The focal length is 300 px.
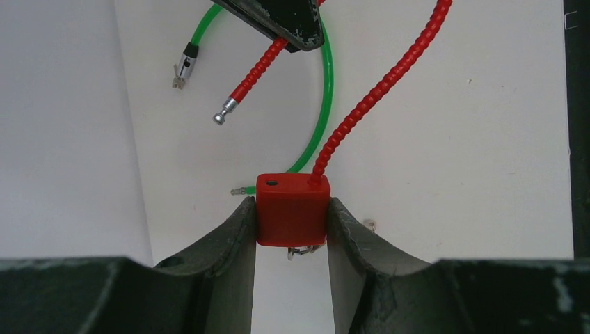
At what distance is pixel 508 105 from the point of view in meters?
0.272

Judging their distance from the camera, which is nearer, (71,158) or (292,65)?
(292,65)

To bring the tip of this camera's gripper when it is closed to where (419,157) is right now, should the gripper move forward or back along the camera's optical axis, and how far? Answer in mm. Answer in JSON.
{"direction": "forward", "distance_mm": 172}

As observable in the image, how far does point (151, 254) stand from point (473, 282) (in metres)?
0.744

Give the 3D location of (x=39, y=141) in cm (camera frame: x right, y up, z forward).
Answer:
(-45.2, 4.6, 52.1)

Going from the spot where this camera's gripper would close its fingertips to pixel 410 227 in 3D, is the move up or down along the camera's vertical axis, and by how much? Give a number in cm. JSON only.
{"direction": "down", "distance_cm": 4.9}

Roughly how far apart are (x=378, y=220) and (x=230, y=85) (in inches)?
11.65

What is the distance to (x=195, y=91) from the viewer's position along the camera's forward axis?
0.510 metres

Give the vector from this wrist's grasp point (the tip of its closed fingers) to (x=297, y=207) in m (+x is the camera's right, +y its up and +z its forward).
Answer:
(0.002, 0.000, -0.017)

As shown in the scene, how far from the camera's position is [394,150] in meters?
0.335

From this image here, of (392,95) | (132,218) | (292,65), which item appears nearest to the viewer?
(392,95)

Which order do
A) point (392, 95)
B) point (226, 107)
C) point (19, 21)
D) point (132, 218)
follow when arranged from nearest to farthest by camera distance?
point (226, 107) < point (392, 95) < point (19, 21) < point (132, 218)

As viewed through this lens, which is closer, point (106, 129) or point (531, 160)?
point (531, 160)

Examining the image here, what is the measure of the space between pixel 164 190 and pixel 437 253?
50.7 centimetres

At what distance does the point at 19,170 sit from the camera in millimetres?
497

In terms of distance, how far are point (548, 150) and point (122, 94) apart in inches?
28.28

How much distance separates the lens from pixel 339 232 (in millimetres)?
100

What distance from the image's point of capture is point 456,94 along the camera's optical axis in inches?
11.60

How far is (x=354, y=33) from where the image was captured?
0.344m

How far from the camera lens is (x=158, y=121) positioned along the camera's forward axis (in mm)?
585

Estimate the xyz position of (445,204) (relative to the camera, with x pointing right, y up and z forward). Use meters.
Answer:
(0.157, -0.038, 0.313)

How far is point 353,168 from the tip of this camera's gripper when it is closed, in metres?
0.229

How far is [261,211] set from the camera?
13.3 cm

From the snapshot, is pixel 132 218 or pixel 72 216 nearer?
pixel 72 216

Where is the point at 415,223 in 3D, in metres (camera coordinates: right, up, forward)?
(0.133, -0.061, 0.333)

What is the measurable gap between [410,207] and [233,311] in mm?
292

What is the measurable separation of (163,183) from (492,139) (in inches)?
21.94
